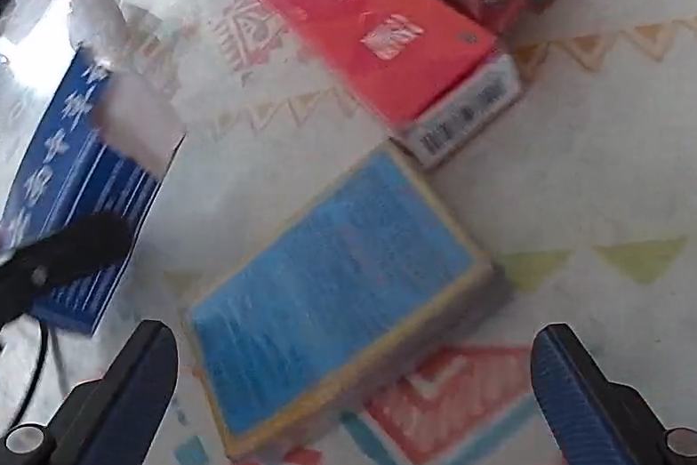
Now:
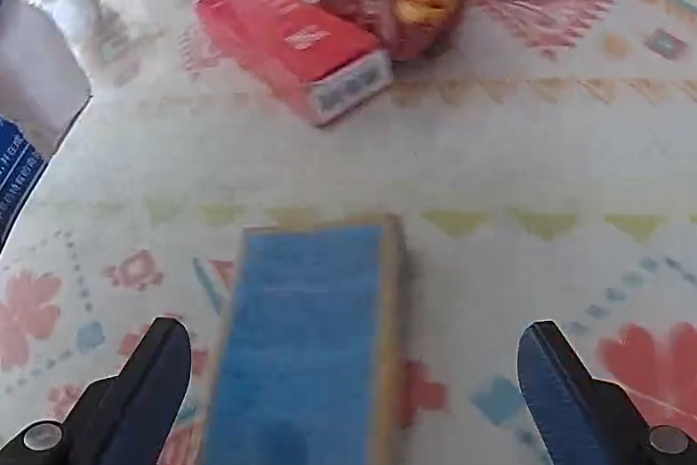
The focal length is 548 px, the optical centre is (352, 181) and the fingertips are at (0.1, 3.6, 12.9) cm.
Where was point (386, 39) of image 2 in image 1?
[474, 4]
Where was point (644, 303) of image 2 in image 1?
out of view
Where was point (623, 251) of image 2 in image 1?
out of view
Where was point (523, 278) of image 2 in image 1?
out of view
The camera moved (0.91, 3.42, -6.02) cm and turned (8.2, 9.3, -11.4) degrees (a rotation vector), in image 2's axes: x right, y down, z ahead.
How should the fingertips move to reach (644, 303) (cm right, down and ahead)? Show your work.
Same point in image 1: out of view, so can't triangulate
Depth by eye: about 14.6 cm
Right of the camera: about 8.9 cm
Down from the camera: about 3.7 cm
From the fingertips = (right, down, depth) - fingertips = (8.9, 3.7, 14.6) - (0.1, 3.6, 12.9) = (8.8, 0.1, 1.7) cm
Would closing now pinch that exact spot? no
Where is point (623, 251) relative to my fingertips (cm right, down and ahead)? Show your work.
Same point in image 1: out of view, so can't triangulate
Depth by eye: about 16.0 cm
Right of the camera: about 8.7 cm
Down from the camera: about 2.2 cm
From the fingertips = (right, down, depth) - fingertips = (8.7, 2.2, 16.0) - (0.1, 3.6, 12.9) = (8.6, -1.4, 3.1) cm
Would closing now pinch that exact spot? no
